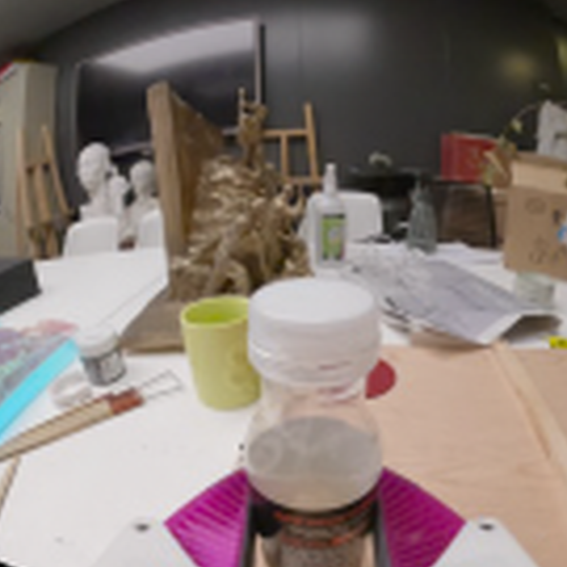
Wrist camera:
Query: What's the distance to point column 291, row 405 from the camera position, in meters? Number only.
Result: 0.10
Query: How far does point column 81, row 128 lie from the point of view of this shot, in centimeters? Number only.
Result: 236
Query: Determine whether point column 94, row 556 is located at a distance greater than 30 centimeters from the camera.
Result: No
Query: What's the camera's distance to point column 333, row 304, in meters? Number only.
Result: 0.09
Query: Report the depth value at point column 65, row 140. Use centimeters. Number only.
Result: 250
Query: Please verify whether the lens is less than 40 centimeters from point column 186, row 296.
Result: No
